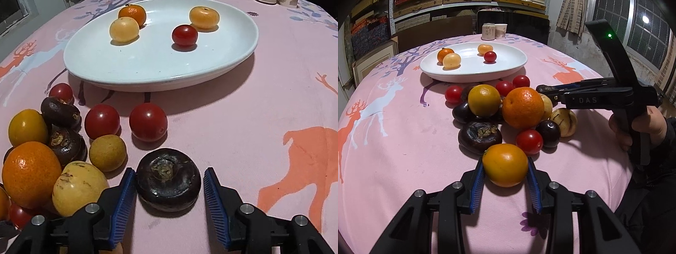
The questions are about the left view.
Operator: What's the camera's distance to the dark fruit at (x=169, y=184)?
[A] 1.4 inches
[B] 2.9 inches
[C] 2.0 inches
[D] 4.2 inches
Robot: [D] 4.2 inches
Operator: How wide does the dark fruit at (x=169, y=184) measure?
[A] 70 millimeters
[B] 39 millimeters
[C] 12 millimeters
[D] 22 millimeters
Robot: [B] 39 millimeters
